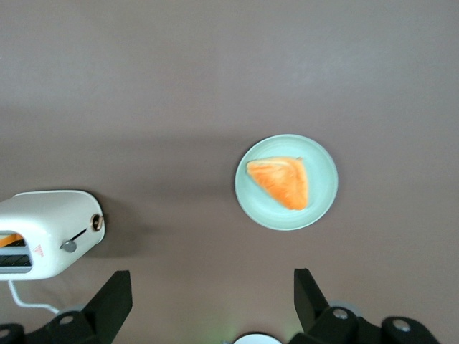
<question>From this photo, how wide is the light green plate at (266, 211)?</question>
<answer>20.2 centimeters</answer>
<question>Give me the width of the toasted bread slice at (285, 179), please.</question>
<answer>9.7 centimeters</answer>
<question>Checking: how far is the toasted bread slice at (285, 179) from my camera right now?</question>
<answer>52.6 centimeters</answer>
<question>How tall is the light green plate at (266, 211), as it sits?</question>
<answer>1.7 centimeters</answer>
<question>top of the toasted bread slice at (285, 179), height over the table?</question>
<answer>4.4 centimeters</answer>
